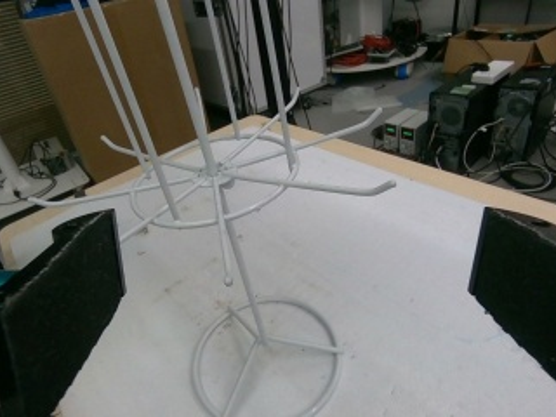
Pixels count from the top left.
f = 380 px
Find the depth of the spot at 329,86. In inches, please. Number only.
118.2
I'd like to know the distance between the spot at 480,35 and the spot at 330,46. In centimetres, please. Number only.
108.7
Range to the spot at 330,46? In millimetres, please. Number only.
3111
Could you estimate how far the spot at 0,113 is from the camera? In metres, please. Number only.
2.263
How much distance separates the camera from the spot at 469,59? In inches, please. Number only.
96.5
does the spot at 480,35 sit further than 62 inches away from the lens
Yes
